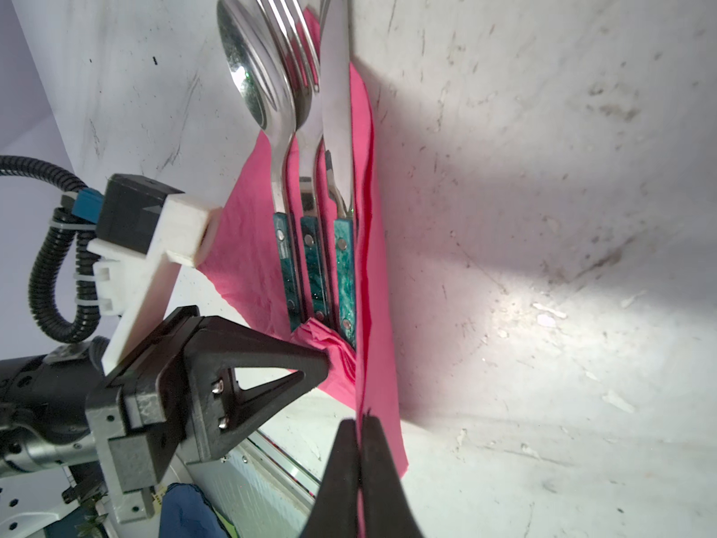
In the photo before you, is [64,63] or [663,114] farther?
[64,63]

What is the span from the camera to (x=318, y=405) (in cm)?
24.5

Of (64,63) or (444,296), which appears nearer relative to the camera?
(444,296)

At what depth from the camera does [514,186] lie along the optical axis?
0.362 ft

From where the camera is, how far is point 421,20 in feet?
0.36

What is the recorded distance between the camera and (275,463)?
35.0 centimetres

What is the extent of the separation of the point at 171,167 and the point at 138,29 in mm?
99

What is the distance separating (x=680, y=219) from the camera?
0.09 metres

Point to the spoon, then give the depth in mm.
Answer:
(252,84), 151 mm

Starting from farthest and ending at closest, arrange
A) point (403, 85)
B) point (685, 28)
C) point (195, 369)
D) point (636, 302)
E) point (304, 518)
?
point (304, 518)
point (195, 369)
point (403, 85)
point (636, 302)
point (685, 28)

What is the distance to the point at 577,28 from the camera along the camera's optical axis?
0.286ft

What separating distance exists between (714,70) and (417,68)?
0.08 m

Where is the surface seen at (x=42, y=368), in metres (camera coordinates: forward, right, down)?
(0.161, -0.168, 0.049)

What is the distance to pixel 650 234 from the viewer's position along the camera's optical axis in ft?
0.30

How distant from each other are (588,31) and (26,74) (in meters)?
0.71

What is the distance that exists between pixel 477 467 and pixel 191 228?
7.41 inches

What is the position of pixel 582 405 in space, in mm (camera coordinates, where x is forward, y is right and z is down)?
(121, 89, 50)

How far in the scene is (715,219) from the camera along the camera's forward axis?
84 mm
